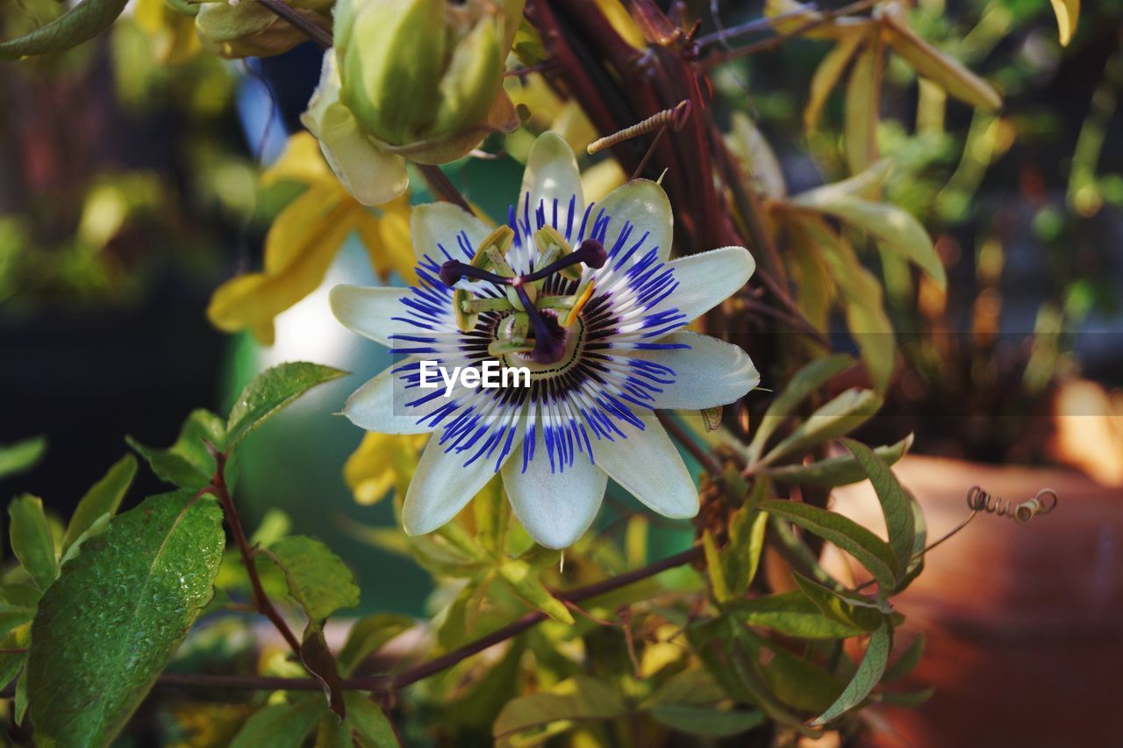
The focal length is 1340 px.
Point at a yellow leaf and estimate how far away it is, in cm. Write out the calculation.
Location: (287, 262)
Opposite edges: (227, 332), (345, 193)
Size in pixels = √((345 − 227)² + (332 − 193)²) = 182 px
True size ≈ 3.7 cm
Distance from the camera = focal length × true size / size in pixels = 1340 × 3.7 / 182 = 27.2 cm
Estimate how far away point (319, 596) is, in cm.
22.0
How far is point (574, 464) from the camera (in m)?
0.207
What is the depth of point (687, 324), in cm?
20.4
